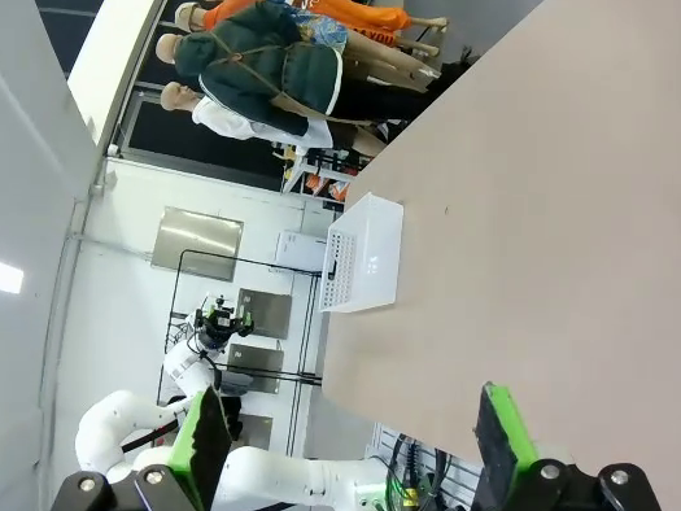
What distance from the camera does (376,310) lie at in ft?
3.065

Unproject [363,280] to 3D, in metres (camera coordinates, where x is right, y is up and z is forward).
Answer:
(0.042, -0.045, 0.843)

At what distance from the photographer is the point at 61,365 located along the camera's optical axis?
3.717 m

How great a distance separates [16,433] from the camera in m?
2.829

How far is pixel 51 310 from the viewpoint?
3.575 metres

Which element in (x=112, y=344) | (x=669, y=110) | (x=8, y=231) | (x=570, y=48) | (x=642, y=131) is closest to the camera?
(x=669, y=110)

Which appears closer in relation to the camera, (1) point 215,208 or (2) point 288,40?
(2) point 288,40

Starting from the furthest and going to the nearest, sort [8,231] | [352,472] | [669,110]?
[8,231], [352,472], [669,110]

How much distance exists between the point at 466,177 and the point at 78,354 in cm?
416.3

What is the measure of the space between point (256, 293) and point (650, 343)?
13.734 ft

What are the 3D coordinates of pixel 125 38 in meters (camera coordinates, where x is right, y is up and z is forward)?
(-2.074, 2.076, 3.872)

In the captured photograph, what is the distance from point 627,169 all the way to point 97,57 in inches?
181.59

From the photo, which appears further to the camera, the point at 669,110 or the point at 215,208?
the point at 215,208

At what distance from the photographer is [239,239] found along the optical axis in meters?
4.434

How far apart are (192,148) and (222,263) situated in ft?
3.960

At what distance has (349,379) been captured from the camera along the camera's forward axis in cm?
100.7

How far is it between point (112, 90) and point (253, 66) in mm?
2551

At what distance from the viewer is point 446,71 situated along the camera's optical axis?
2524mm

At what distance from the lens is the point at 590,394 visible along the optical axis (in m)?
0.375

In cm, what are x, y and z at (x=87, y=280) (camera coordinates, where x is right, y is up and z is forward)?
(-234.5, -23.9, 394.6)

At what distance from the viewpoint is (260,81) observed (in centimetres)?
203.7

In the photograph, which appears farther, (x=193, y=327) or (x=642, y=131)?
(x=193, y=327)

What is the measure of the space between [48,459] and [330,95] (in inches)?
155.27
